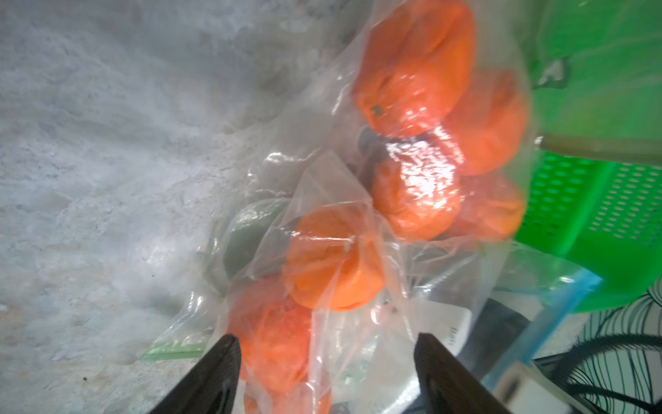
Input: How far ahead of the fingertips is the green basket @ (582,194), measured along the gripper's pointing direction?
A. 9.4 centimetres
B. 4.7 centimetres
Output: A. 9.4 centimetres
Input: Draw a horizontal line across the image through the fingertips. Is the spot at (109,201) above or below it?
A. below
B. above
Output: B. above
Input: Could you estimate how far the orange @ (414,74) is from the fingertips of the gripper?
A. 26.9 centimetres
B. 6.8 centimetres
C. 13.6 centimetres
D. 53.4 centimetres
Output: C. 13.6 centimetres
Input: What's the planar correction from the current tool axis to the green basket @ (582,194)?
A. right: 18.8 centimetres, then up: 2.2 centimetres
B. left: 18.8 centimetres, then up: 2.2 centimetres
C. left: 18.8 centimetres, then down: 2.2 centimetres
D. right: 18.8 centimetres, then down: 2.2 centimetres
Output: A. right: 18.8 centimetres, then up: 2.2 centimetres
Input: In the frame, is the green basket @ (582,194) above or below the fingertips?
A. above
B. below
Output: A. above
